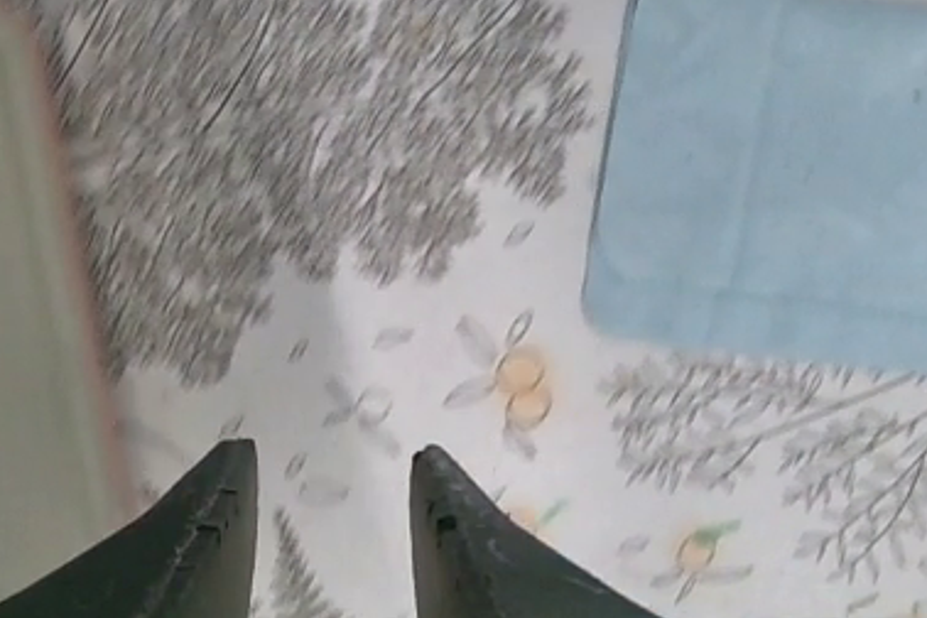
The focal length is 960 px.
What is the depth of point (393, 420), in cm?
19.9
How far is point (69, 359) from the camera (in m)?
0.192
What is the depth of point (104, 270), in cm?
18.9
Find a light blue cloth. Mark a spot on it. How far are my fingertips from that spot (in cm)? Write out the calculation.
Where the fingertips would meet: at (329, 467), depth ≈ 14.9 cm
Light blue cloth: at (854, 185), depth ≈ 19.8 cm
Ahead = object depth - fingertip depth = 19.8 - 14.9 = 4.9 cm
Right of the fingertips ≈ 10.9 cm
Down from the fingertips ≈ -5.2 cm
Distance = √(ahead² + right² + down²) = √(4.9² + 10.9² + (-5.2)²) = 13.0 cm
